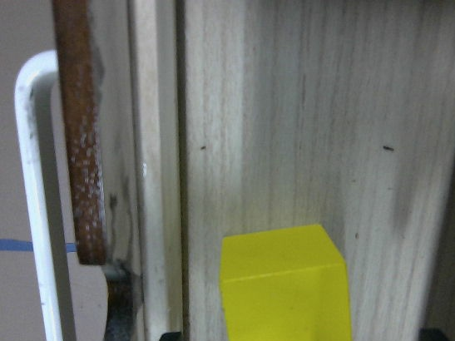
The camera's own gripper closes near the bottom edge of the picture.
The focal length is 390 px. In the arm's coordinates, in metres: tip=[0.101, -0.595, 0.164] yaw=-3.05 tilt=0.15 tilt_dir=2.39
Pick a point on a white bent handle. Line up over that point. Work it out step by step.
White bent handle: at (37, 75)
Spot straight below the gripper: (298, 339)
Offset right in the picture ~ -0.092 m
Offset up in the picture ~ 0.106 m
Picture right, in the arm's axes = (cos(yaw), sin(yaw)) = (cos(-3.05), sin(-3.05)) = (-0.996, -0.091)
Picture up, in the arm's axes = (-sin(yaw), cos(yaw)) = (0.091, -0.996)
Move = offset right * picture right + offset up * picture up = -0.092 * (-0.996, -0.091) + 0.106 * (0.091, -0.996) = (0.101, -0.097) m
New position = tip + move = (0.101, -0.595) + (0.101, -0.097) = (0.202, -0.692) m
Distance to move = sqrt(0.101**2 + (-0.097)**2) = 0.140 m
Lined up before the move (within 0.02 m)? 0.140 >= 0.02, so no
